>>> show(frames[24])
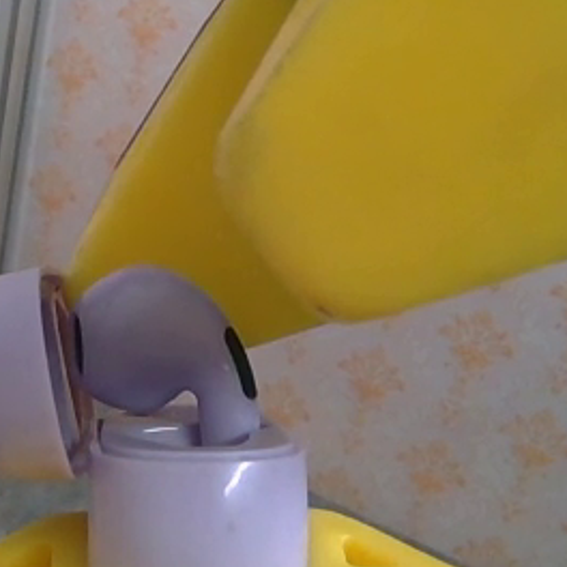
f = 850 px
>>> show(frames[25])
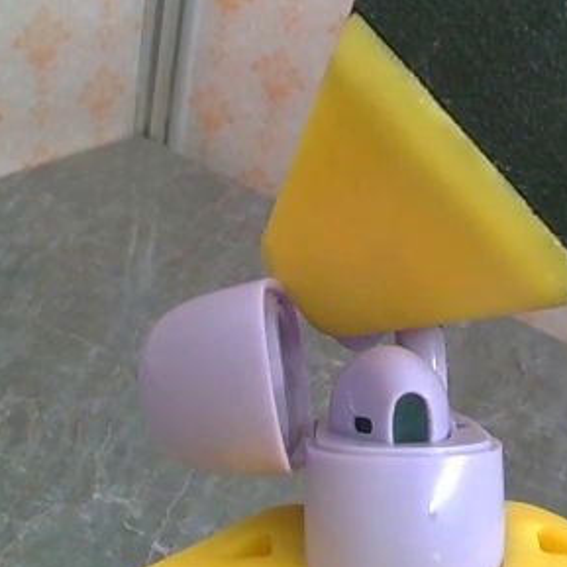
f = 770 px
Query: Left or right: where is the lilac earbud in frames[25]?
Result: right
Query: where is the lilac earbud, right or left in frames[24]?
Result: left
